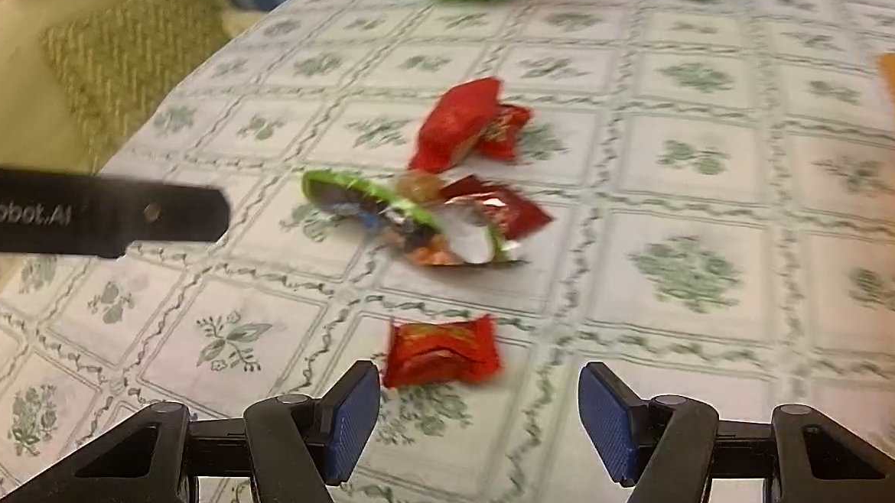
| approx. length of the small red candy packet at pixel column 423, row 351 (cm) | 4.3 |
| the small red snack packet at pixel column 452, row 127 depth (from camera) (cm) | 31.0 |
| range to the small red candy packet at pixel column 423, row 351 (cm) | 21.8 |
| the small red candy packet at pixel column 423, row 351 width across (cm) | 2.3 |
